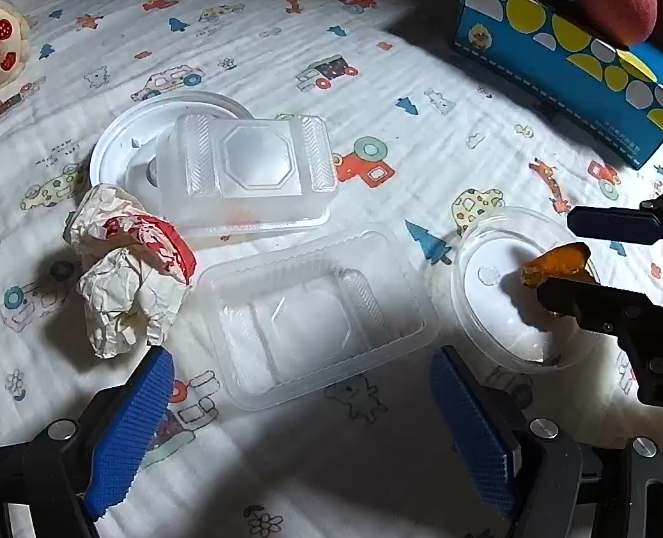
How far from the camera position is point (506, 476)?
69mm

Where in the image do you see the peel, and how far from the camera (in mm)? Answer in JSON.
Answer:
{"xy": [555, 257], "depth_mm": 184}

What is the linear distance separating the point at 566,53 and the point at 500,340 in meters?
0.244

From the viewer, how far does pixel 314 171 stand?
179 mm

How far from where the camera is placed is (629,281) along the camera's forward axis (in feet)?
0.703

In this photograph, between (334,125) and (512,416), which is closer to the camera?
(512,416)

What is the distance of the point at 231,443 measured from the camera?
0.147 meters

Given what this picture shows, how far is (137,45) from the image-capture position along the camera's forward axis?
10.27 inches

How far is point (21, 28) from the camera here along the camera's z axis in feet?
0.660

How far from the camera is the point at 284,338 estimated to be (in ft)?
0.564

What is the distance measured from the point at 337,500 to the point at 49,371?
14.0 cm

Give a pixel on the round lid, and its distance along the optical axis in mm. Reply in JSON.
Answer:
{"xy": [497, 324], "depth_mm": 190}

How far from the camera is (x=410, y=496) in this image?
0.480 feet

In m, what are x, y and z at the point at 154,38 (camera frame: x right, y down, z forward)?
(-0.148, -0.196, 0.268)

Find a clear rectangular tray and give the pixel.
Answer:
(312, 318)

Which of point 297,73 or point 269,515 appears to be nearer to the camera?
point 269,515

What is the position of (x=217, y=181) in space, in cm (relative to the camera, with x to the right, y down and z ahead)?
(-4.8, -3.7, 15.9)

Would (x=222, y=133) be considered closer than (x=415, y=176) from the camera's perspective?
Yes

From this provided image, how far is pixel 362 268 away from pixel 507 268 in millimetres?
86

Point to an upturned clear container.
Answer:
(249,171)

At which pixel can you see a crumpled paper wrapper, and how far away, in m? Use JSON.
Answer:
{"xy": [128, 273], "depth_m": 0.125}

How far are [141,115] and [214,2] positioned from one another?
7.83 inches
